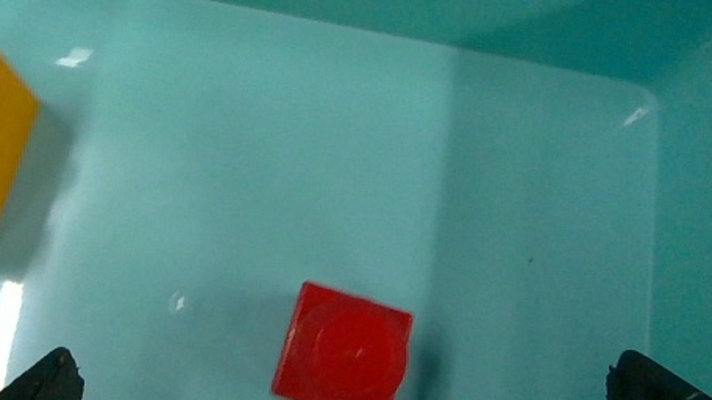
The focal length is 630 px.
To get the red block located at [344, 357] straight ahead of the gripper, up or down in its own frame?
Down
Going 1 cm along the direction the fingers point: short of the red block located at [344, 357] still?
Yes
